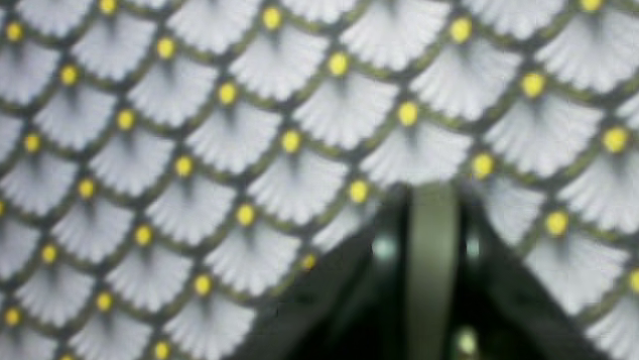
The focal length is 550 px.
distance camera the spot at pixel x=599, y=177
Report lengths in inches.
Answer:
approx. 5.5 in
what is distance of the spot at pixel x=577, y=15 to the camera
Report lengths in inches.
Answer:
approx. 5.7 in
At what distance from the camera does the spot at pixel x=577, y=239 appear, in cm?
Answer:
approx. 14.0 cm
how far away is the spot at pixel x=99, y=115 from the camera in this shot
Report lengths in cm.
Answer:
approx. 20.1 cm
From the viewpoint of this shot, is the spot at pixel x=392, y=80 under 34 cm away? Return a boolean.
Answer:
true
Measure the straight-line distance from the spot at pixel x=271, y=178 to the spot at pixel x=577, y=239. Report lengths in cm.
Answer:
approx. 9.3 cm
